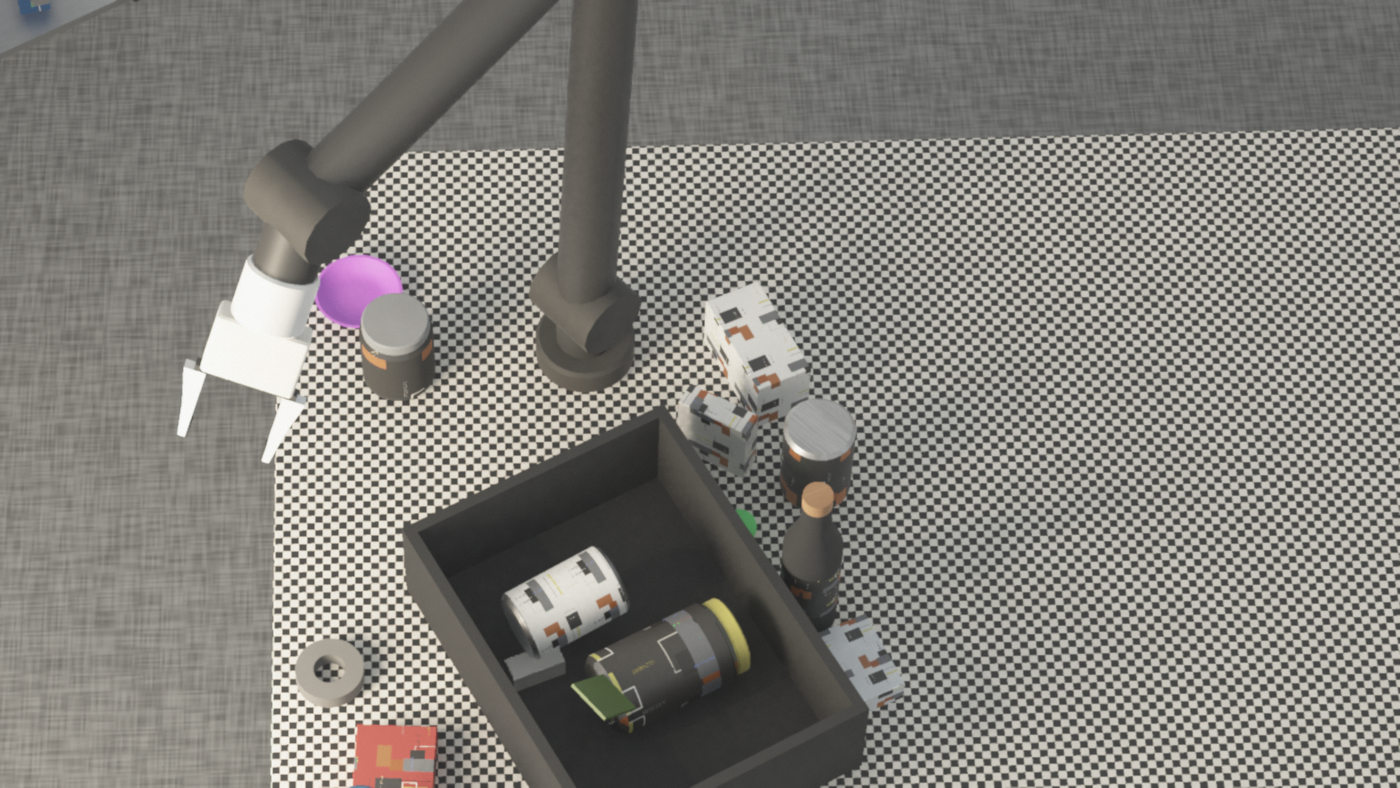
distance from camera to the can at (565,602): 3.72 metres
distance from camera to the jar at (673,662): 3.70 metres
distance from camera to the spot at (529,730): 3.62 metres
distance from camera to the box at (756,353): 3.91 metres
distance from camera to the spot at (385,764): 3.70 metres
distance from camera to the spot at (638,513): 3.89 metres
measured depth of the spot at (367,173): 3.42 metres
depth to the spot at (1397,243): 4.10 metres
